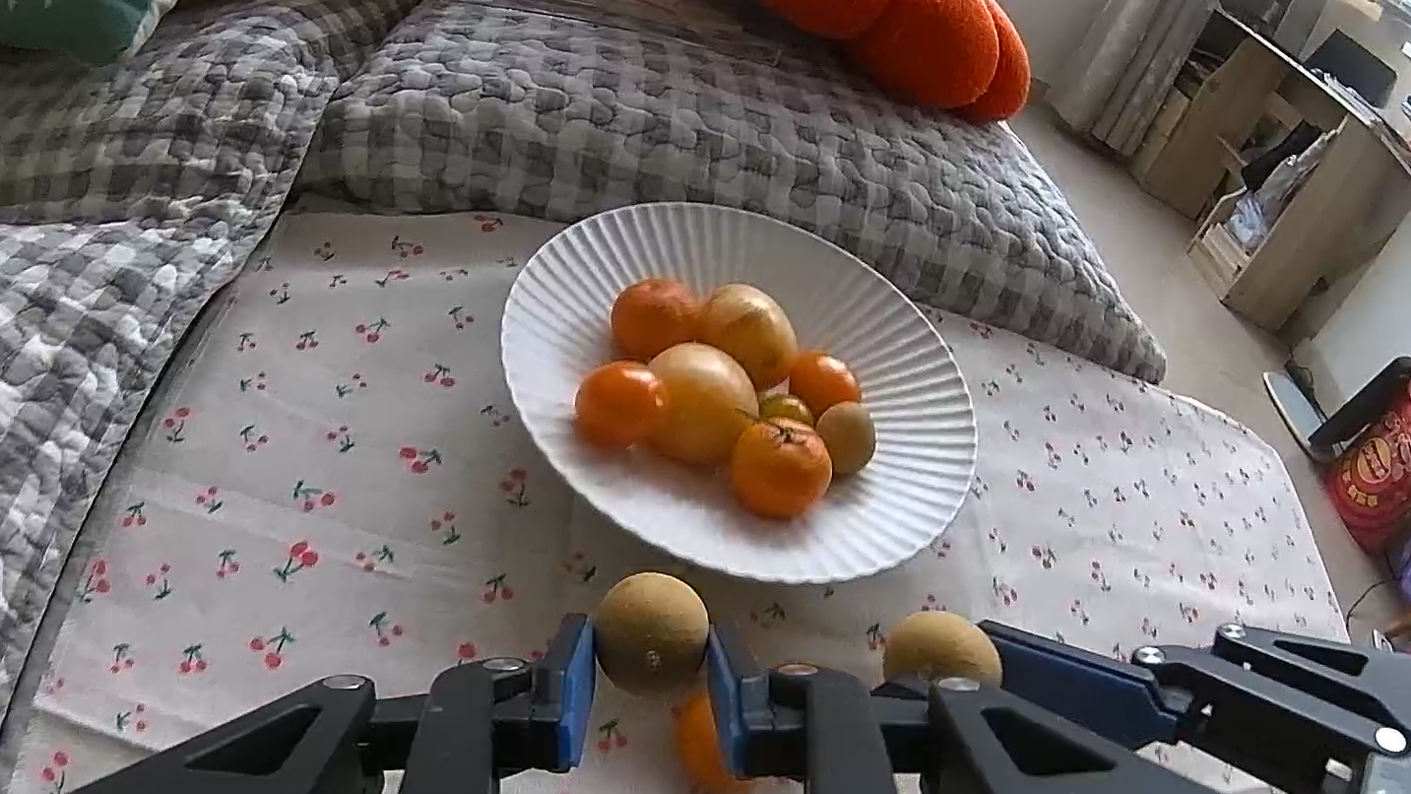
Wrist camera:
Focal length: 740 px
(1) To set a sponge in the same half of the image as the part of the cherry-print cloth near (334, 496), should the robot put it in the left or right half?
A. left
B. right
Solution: A. left
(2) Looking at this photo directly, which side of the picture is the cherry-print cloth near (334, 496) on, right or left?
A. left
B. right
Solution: A. left
